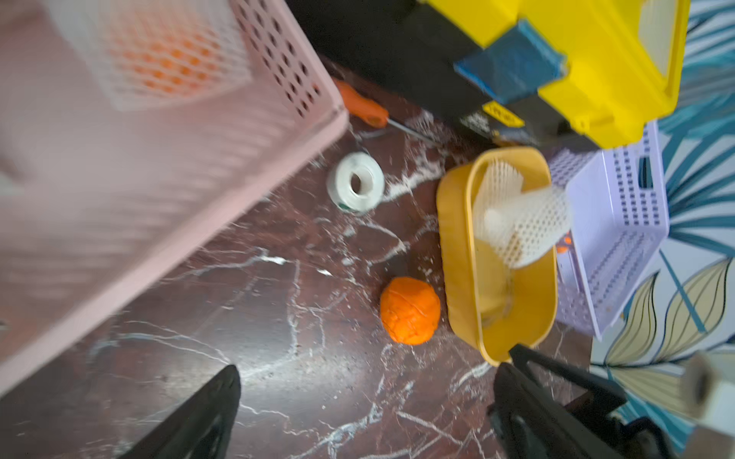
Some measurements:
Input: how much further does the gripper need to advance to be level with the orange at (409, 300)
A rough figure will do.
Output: about 14 cm
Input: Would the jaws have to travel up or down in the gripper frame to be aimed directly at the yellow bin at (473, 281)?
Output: down
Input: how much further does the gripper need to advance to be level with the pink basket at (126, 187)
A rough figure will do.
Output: about 13 cm
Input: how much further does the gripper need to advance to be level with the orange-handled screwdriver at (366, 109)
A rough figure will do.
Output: about 23 cm
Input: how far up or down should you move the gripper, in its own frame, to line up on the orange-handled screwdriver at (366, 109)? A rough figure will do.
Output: up by 7 cm
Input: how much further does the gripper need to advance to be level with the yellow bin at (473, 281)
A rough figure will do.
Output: about 17 cm
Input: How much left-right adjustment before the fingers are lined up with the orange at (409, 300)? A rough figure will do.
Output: right by 4 cm
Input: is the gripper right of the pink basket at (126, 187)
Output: yes
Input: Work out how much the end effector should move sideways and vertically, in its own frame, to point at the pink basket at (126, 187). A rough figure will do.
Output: left by 18 cm, up by 3 cm
